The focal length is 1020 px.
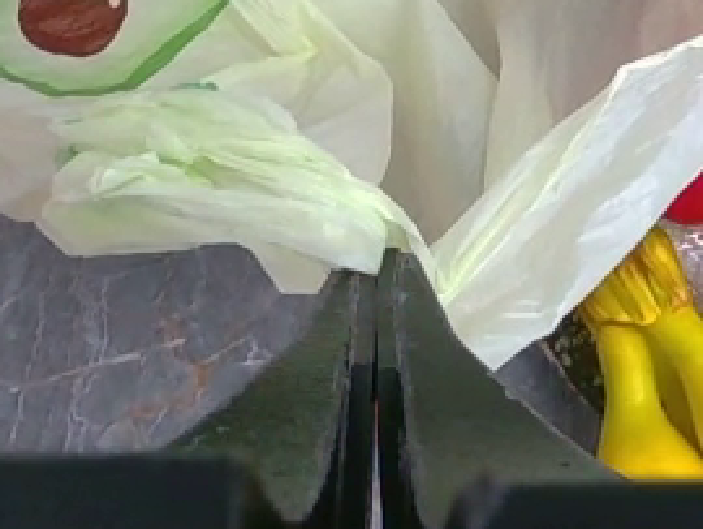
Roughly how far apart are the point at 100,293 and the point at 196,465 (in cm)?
32.4

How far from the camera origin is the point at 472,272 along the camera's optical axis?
168 millimetres

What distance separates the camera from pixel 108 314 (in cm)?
35.0

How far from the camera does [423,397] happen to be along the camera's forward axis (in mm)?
95

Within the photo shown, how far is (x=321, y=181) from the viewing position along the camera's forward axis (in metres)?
0.15

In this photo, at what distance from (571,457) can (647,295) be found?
0.729 ft

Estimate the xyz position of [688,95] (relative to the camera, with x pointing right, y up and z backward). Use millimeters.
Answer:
(62, 31, -184)

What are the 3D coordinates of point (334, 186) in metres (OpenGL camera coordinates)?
(-0.002, 0.011, -0.147)

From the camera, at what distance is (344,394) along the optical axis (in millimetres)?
97

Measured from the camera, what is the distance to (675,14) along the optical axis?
22.8cm

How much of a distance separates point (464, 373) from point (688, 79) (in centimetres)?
10.6

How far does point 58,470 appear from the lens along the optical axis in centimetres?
3.5

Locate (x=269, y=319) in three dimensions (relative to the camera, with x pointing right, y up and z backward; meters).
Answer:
(-0.028, -0.018, -0.351)

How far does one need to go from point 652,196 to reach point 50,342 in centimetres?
22.9

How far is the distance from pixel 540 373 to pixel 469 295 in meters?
0.19

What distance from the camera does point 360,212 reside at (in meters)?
0.14

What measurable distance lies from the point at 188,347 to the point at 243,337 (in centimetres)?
1.9

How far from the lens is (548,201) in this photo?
176 mm
